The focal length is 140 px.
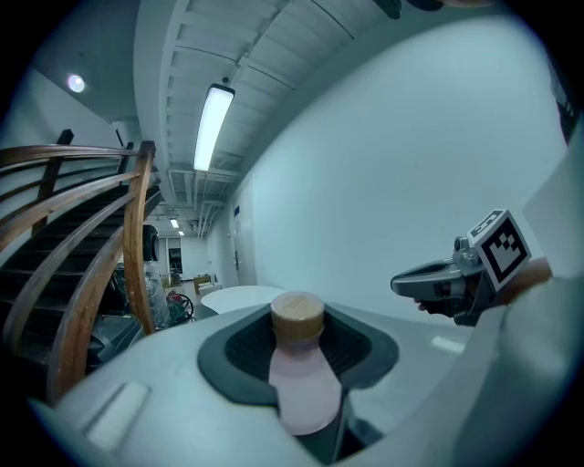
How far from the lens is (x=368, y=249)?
0.58 meters

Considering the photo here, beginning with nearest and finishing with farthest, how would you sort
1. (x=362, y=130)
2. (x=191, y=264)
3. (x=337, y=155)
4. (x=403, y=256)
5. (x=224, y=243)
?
(x=403, y=256), (x=362, y=130), (x=337, y=155), (x=224, y=243), (x=191, y=264)

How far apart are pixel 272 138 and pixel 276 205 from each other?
720 mm

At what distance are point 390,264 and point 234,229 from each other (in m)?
2.14

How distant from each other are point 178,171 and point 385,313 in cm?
257.9

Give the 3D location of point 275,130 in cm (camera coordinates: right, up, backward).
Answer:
(-18.1, 102.1, -115.8)

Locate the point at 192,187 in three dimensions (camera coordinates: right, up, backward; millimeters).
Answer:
(-1804, 857, -2089)

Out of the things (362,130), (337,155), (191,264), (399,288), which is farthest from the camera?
(191,264)

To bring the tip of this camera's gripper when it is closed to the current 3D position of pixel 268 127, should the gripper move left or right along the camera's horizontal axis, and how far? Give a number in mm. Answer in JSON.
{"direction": "left", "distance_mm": 277}

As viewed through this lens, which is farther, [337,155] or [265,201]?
[265,201]

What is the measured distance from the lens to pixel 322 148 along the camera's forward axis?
756mm

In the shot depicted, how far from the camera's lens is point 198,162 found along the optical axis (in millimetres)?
1327

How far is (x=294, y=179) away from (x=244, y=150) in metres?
1.28

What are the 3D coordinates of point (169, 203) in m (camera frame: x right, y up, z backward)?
(-2.618, 0.660, -2.297)

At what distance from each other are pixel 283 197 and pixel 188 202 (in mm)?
2532

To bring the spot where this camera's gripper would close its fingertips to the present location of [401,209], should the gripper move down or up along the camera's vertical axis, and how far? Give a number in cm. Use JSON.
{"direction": "up", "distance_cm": 15.7}

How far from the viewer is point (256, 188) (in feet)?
4.75

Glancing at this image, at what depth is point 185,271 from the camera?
3634mm

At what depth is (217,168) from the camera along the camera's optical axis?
1737mm

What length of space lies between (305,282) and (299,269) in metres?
0.10

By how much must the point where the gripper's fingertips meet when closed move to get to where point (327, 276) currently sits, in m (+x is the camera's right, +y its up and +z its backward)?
(0.184, -0.188, -0.656)

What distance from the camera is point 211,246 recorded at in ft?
13.10

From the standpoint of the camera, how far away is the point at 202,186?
7.245 feet

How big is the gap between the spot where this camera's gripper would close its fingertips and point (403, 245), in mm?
558

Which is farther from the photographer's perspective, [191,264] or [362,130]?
[191,264]

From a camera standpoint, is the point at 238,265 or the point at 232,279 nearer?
the point at 238,265

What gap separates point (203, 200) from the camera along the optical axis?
94.08 inches
